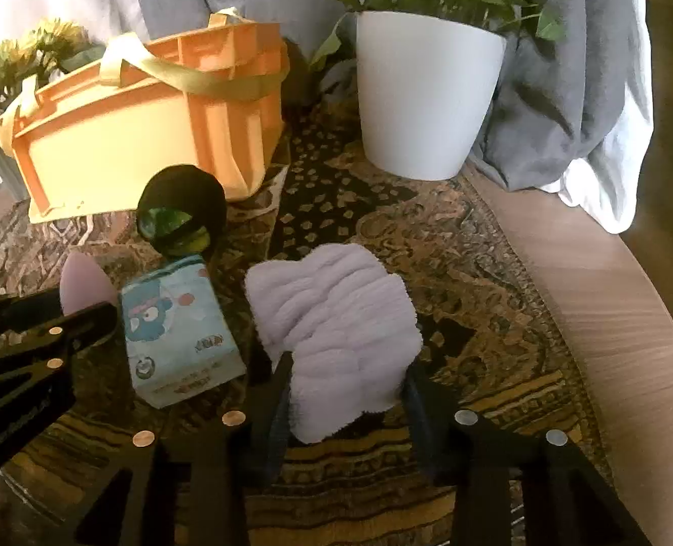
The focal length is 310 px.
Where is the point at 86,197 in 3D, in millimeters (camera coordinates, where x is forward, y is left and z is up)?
(229, 248, 75)

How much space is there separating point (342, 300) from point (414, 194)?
0.595ft

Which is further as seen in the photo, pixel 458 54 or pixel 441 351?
pixel 458 54

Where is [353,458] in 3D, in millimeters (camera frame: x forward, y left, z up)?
(116, -7, -79)

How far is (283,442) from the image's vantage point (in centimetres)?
8.0

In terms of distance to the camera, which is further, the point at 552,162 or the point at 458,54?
the point at 552,162

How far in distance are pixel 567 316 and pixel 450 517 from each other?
0.154m

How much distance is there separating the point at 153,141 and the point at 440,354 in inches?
9.84

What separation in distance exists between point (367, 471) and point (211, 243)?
159 mm

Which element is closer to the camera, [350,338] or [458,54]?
[350,338]

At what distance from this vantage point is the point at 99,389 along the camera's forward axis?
12.6 centimetres

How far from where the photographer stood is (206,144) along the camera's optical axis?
0.202 m

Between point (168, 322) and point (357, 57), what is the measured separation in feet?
0.847

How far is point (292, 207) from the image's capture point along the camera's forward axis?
0.243 m

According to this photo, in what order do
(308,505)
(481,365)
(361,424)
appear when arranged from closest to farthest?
(308,505) < (361,424) < (481,365)

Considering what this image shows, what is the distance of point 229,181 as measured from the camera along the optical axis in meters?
0.228

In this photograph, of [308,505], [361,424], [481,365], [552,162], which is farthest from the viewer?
[552,162]

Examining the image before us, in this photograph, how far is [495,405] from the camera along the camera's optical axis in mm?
131

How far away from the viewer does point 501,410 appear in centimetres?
12.9

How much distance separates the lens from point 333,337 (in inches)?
4.23

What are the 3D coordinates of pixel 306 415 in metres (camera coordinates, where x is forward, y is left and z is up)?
(0.098, 0.011, -0.048)

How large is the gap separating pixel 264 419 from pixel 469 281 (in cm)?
15.9

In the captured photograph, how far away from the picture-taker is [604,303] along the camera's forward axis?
18.0cm
